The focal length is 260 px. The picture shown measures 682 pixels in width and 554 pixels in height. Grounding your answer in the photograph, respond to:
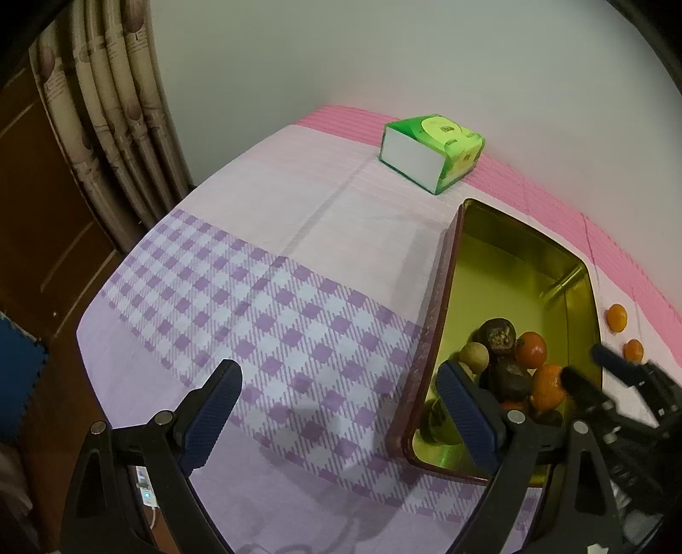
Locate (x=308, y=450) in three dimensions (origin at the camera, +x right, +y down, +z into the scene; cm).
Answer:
(-2.0, 10.7, 15.2)

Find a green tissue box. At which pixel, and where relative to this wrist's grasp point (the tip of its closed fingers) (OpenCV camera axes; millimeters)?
(431, 155), offset (107, -191, 134)

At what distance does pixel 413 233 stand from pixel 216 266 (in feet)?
0.64

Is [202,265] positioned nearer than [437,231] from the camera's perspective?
Yes

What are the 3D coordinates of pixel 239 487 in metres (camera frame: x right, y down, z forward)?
(-0.069, 0.135, 0.133)

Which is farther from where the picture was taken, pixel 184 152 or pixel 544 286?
pixel 184 152

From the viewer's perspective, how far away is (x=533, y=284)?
0.23m

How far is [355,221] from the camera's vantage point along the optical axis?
0.26m

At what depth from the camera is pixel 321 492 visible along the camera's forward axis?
13.7 centimetres

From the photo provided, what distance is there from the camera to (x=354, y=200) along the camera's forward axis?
277mm

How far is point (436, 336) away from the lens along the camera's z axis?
0.15m

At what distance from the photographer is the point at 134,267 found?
0.714 ft

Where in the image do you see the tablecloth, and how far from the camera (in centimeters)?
[264, 272], 22.2 centimeters

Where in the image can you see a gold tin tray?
(575,272)

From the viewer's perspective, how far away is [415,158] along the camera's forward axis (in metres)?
0.28

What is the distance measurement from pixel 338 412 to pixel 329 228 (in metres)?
0.17

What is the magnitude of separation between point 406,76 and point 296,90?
0.815ft

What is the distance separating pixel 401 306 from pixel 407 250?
0.202ft

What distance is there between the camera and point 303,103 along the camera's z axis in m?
0.48

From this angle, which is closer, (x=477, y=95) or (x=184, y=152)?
(x=477, y=95)

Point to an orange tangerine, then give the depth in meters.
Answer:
(547, 385), 0.150 meters
